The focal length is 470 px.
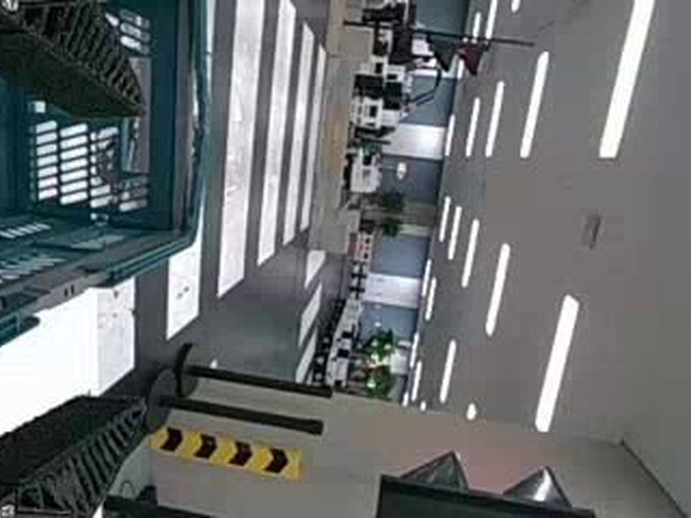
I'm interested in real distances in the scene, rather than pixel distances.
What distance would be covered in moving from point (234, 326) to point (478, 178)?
21.698 ft

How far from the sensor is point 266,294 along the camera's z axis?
15.057 ft

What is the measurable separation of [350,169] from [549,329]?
18.038 ft

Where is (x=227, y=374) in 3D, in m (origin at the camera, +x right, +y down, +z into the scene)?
(-0.701, 0.688, 2.751)

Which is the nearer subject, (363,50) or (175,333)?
(175,333)

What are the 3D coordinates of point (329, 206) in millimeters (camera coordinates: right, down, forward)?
(-258, -812, 7198)

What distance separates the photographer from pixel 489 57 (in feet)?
31.43

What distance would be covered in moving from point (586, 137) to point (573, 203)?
0.60 m

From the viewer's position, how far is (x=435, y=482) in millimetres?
1685

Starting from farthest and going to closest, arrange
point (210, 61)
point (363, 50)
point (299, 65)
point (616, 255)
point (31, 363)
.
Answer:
point (363, 50) > point (299, 65) > point (616, 255) > point (210, 61) > point (31, 363)

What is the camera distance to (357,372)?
1069.6 cm

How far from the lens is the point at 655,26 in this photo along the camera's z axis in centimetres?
333.7

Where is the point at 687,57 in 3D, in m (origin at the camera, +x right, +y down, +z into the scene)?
(2.062, -1.222, 2.906)

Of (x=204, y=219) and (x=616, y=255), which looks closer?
(x=204, y=219)

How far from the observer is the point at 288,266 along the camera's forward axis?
5452 millimetres

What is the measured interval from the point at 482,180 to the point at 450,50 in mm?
3186

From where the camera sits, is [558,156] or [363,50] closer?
[558,156]

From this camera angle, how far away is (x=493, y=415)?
18.918ft

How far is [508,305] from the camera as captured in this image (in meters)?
5.88

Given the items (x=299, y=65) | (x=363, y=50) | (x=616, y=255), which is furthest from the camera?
(x=363, y=50)

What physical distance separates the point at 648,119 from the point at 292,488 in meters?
3.26

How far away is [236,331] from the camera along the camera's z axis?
147.94 inches

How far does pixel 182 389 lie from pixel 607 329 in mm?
2881
